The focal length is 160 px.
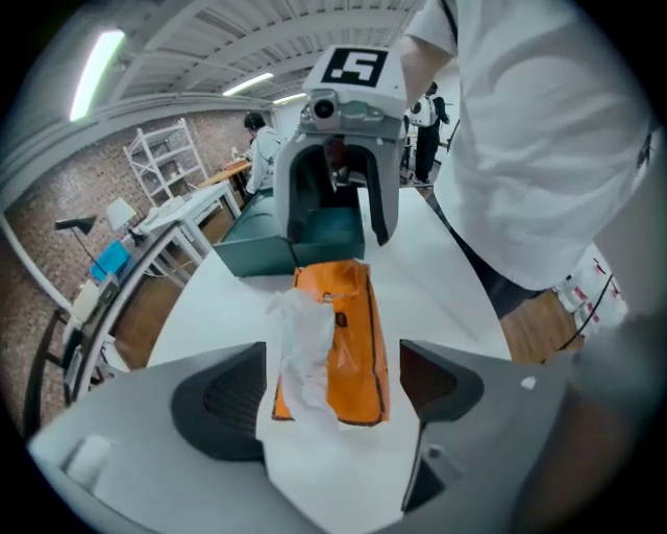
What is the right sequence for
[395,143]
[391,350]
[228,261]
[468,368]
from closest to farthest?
[468,368] → [395,143] → [391,350] → [228,261]

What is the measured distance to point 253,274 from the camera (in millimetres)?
282

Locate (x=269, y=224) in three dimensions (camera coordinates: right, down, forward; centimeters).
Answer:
(-12.9, -8.2, 29.2)

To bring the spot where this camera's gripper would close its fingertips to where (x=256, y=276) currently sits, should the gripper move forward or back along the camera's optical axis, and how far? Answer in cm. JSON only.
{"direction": "forward", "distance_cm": 17.4}

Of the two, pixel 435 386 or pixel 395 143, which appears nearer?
pixel 435 386

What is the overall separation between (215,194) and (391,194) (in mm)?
1497

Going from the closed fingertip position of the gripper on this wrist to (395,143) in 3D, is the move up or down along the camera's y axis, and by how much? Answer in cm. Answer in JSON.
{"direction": "up", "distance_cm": 16.5}

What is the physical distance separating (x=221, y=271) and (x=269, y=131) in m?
1.536

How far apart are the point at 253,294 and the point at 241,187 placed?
252.6cm

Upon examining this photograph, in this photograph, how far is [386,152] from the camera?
0.118 m

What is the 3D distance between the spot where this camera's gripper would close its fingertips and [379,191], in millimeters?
118

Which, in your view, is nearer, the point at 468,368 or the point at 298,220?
the point at 468,368

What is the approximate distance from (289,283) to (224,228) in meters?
2.664

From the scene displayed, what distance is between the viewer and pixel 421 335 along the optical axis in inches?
7.07

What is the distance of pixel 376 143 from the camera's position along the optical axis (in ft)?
0.399

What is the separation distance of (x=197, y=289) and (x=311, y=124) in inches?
14.74

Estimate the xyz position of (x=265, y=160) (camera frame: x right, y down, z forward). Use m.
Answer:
(-0.643, -0.980, 1.220)

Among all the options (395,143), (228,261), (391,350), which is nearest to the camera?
(395,143)

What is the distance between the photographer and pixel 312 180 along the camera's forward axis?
0.173m

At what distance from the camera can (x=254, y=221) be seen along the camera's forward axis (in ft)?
0.996

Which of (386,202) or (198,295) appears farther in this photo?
(198,295)

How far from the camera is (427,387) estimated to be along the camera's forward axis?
5.2 centimetres

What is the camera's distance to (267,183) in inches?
53.88

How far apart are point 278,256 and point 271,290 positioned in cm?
6.2

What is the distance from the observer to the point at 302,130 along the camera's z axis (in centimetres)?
13.9

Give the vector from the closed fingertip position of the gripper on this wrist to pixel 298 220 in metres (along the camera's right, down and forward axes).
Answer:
(-0.042, -0.096, 0.032)

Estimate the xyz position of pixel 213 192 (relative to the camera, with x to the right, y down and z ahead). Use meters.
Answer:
(-0.996, -0.605, 1.028)
